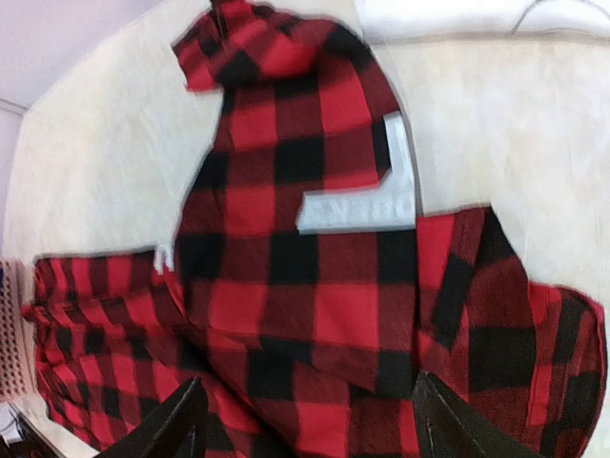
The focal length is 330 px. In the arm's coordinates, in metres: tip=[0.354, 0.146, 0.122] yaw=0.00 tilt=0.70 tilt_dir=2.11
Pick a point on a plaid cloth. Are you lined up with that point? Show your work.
Plaid cloth: pixel (308, 334)
Spot straight below the gripper: (369, 344)
Gap right in the picture: about -0.037 m
Gap up in the picture: about 0.005 m
Picture right, in the arm's axes = (cos(yaw), sin(yaw)) = (cos(0.00), sin(0.00)) = (1.000, 0.000)
Picture up, in the arm's axes = (-sin(yaw), cos(yaw)) = (0.000, 1.000)
Move = gap right * picture right + gap up * picture up = -0.037 * (1.000, 0.000) + 0.005 * (0.000, 1.000) = (-0.037, 0.005) m
New position = tip + move = (0.354, 0.146) + (-0.037, 0.005) = (0.317, 0.151) m
Length of the move = sqrt((-0.037)^2 + 0.005^2) = 0.037 m
Lined up (within 0.02 m)? 0.037 >= 0.02, so no
